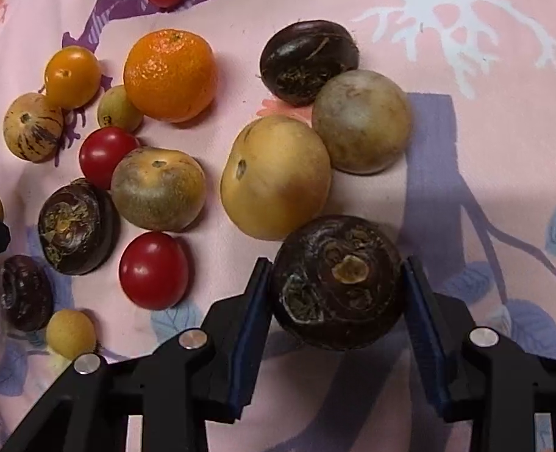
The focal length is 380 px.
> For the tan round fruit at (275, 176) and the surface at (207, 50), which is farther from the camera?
The surface at (207, 50).
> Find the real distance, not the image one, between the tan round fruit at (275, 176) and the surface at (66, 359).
6.1 in.
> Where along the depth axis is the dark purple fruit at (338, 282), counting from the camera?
4.2 in.
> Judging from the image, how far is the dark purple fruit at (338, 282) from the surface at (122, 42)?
8.3 in.
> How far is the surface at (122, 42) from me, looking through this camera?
8.4 in.
